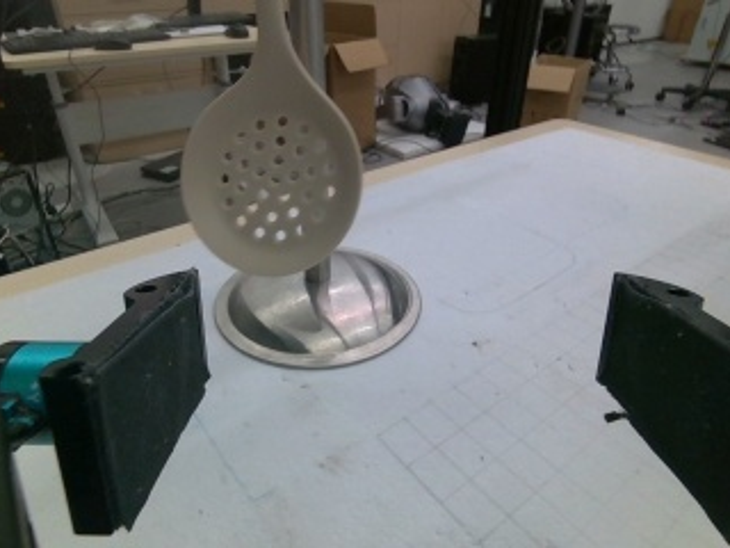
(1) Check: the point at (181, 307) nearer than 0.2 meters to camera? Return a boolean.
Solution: true
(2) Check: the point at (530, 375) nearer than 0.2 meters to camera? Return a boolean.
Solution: false
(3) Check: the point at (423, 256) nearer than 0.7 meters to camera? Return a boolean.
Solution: true
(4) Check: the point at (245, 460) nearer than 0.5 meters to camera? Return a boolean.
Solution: true
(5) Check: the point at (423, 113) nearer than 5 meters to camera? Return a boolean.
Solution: true
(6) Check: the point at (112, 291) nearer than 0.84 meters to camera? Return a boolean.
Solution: true
